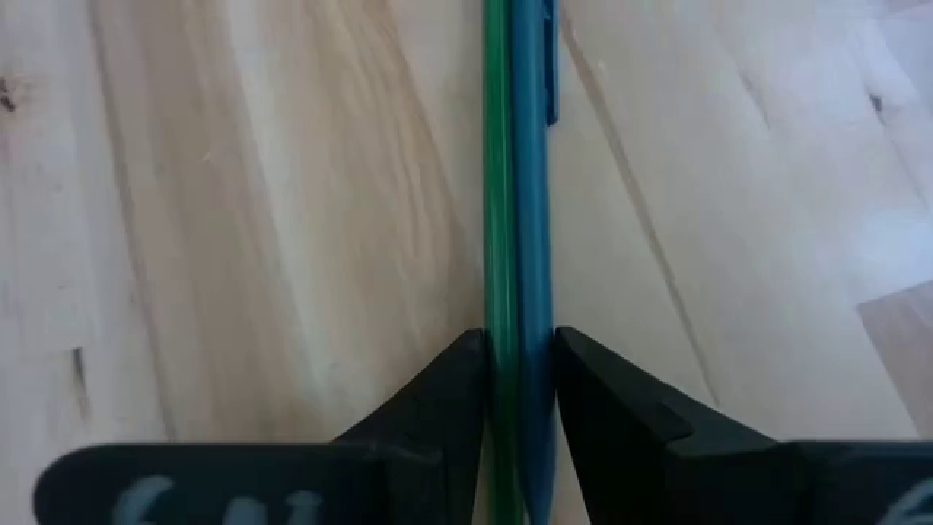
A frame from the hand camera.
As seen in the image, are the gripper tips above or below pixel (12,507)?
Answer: The gripper tips appear above pixel (12,507) in the image.
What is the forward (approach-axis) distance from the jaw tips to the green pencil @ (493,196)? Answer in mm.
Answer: The green pencil @ (493,196) is 14 mm ahead.
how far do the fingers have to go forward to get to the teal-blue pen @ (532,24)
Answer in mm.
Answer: Roughly 32 mm ahead of the tips.
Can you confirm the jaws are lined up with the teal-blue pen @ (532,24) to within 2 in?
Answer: No
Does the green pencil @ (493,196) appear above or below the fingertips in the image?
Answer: The green pencil @ (493,196) appears above the fingertips in the image.
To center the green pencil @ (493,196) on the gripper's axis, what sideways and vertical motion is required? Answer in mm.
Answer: Shift 5 mm to the left and 33 mm up.
